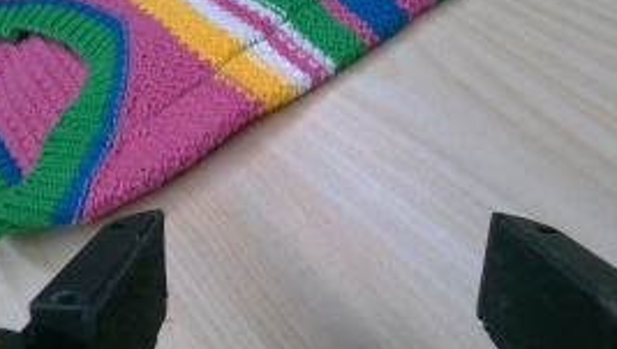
**Is the surface at x=246, y=290 less than 20 cm from the camera?**
yes

**Please tell me the depth of the sweater at x=179, y=56 as seen from the camera.**
18.5 cm

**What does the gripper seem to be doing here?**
It seems to be getting ready to handle a piece of knitted clothing lying on a table.

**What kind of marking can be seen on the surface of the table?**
Pale wood grain

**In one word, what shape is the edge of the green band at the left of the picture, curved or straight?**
Curved

**Tell me the distance from the viewpoint to the surface at x=470, y=75.**
17.6 cm

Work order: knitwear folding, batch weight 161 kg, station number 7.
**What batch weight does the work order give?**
161 kg

